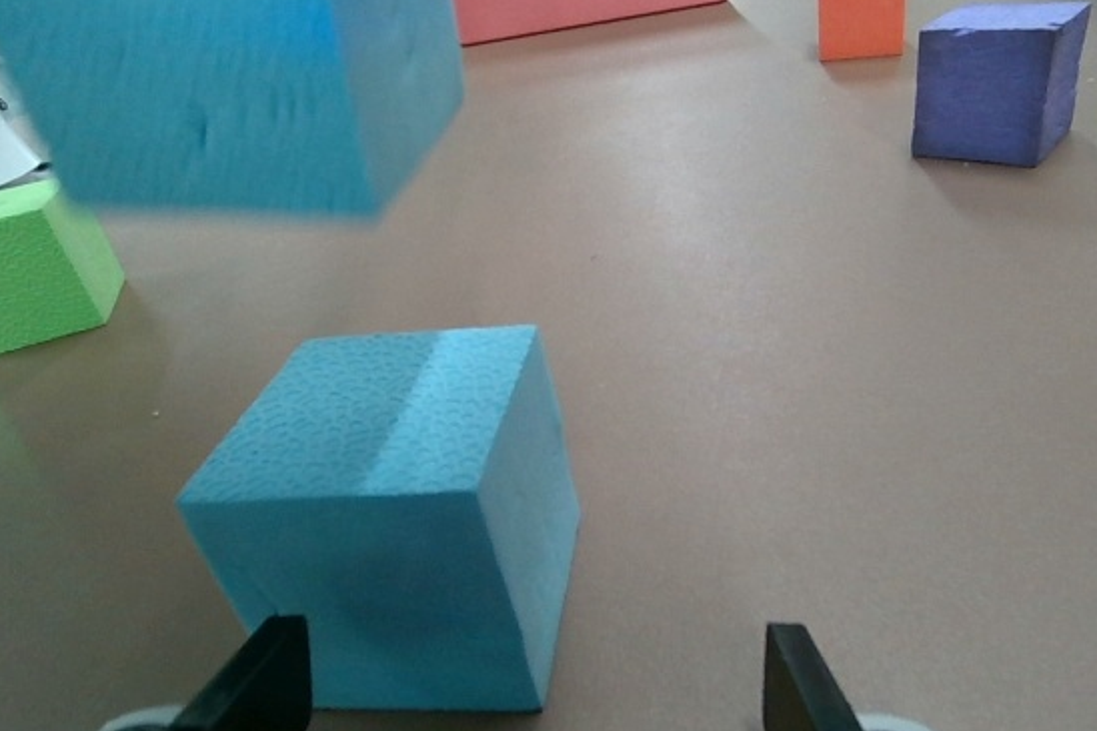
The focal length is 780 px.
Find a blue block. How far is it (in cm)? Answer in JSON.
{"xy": [387, 497], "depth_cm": 13.6}
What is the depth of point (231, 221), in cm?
47.6
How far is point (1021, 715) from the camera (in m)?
0.149
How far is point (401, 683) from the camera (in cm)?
16.5
